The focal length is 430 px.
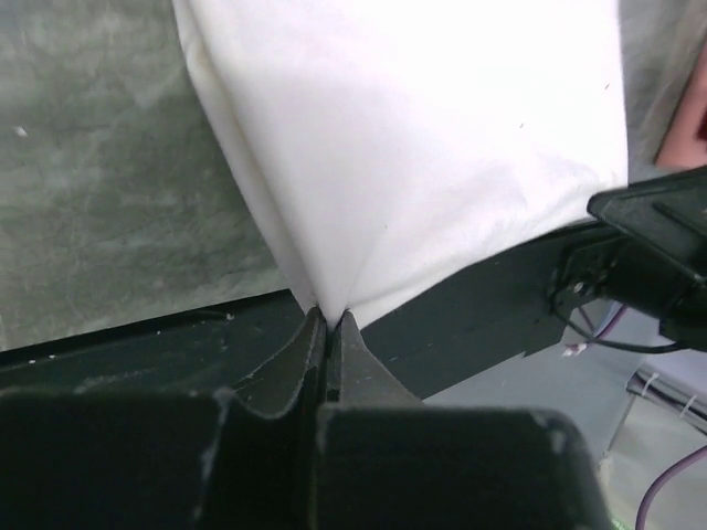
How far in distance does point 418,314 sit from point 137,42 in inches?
8.66

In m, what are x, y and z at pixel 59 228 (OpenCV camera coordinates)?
(-0.108, -0.015, 0.158)

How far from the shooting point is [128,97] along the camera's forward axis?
0.506 feet

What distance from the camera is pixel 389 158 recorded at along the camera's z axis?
20.1cm

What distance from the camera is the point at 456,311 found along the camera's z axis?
32.2 centimetres

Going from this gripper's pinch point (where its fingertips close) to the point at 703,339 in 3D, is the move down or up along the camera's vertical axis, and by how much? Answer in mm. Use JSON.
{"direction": "down", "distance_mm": 41}

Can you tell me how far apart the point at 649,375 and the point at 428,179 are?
67.0 cm

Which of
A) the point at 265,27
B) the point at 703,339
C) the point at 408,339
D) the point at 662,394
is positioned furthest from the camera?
the point at 662,394

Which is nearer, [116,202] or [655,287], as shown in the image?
[116,202]

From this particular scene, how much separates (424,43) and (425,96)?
24 millimetres

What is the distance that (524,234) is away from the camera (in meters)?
0.24

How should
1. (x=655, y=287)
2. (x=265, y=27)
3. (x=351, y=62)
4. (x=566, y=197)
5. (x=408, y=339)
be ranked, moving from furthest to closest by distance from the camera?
1. (x=655, y=287)
2. (x=408, y=339)
3. (x=566, y=197)
4. (x=351, y=62)
5. (x=265, y=27)

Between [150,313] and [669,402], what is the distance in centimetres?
76.1

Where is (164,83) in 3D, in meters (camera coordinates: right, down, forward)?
(-0.070, -0.068, 0.159)

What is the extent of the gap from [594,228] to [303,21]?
33.4 centimetres

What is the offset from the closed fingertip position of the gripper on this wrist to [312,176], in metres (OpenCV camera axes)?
(-0.011, -0.056, 0.034)

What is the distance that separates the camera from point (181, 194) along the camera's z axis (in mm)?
178

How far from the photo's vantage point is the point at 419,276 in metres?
0.20

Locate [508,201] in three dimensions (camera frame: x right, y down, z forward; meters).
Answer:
(0.084, -0.035, 0.231)

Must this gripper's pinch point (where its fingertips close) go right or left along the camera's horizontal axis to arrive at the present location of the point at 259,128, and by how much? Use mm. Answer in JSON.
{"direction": "left", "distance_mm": 31}

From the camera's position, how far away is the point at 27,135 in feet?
0.47

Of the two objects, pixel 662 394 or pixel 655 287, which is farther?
pixel 662 394

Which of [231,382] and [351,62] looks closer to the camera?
[351,62]

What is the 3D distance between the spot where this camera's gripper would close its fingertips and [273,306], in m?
0.08

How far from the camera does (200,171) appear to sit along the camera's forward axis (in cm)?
17.9

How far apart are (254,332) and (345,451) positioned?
0.657 ft

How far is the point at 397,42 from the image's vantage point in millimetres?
197
